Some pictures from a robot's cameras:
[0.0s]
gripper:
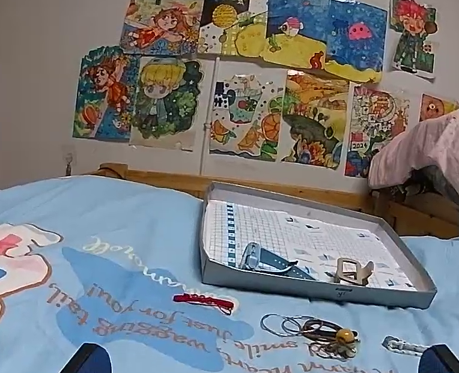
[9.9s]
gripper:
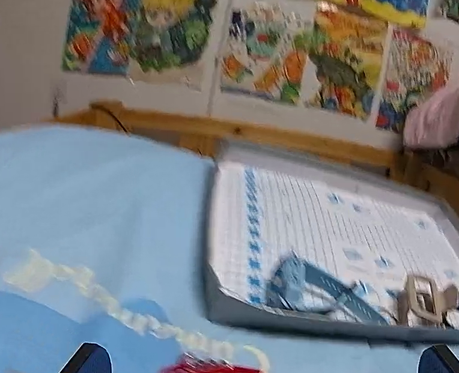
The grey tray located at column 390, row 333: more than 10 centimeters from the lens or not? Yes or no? Yes.
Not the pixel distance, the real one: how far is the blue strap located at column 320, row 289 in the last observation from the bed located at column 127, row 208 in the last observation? 18 centimeters.
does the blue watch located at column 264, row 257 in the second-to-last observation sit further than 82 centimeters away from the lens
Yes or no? No.
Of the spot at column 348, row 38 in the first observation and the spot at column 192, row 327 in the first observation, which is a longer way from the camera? The spot at column 348, row 38 in the first observation.
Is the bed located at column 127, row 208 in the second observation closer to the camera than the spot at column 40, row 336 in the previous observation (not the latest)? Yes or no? No.
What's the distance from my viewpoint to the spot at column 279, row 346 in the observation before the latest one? 33 centimeters.
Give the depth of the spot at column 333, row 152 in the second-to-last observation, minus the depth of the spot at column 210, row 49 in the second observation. 28 centimeters.
